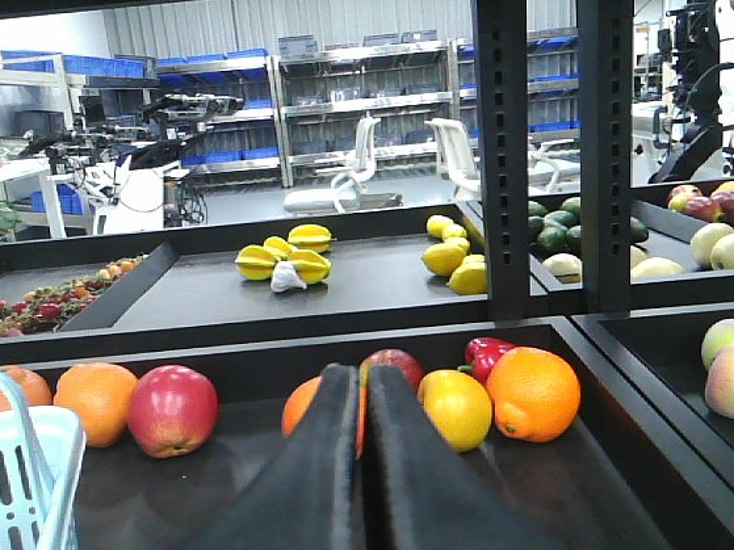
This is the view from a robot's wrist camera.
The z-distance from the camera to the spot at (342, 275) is 53.4 inches.
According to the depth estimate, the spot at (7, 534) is 20.1 inches from the camera.
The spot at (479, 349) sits 30.5 inches from the camera.
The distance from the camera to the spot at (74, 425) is 18.8 inches.
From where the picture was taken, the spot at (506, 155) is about 31.2 inches away.
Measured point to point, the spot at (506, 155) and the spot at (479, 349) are 9.5 inches apart.
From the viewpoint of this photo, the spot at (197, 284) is 55.0 inches away.
